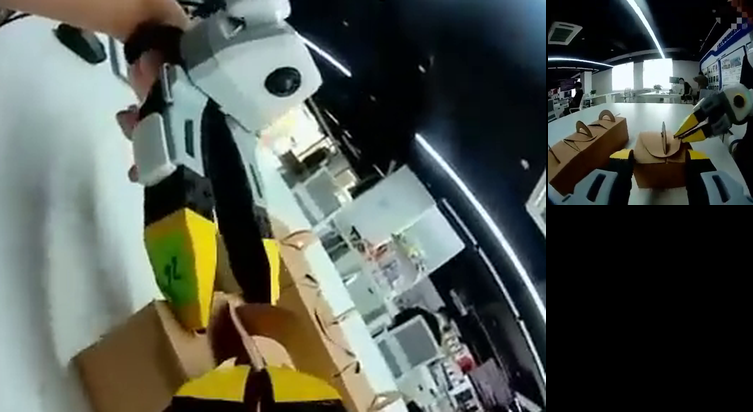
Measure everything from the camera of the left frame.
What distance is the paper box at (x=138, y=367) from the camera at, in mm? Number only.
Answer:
106
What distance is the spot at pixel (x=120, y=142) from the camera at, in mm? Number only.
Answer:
319
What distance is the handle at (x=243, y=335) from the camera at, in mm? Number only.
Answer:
134
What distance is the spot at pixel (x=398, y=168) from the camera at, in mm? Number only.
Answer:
4986
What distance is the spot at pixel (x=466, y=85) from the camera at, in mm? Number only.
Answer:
2297
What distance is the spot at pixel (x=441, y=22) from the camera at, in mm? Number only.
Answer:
2019
